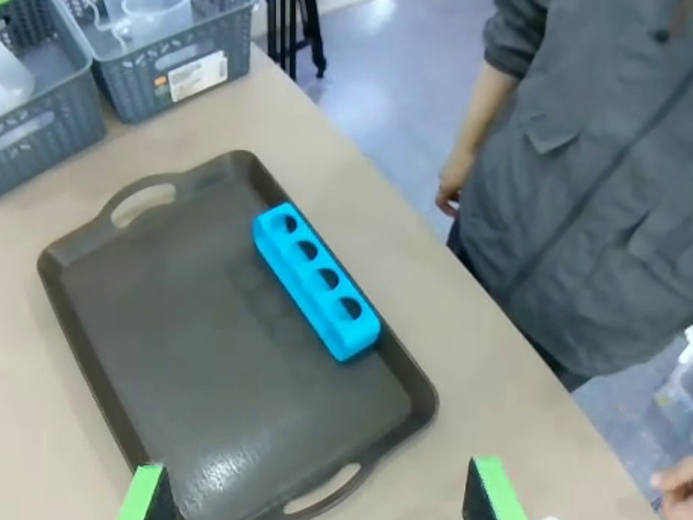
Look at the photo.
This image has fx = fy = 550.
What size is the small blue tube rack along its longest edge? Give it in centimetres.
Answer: 17.4 cm
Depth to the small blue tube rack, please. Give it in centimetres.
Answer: 54.2 cm
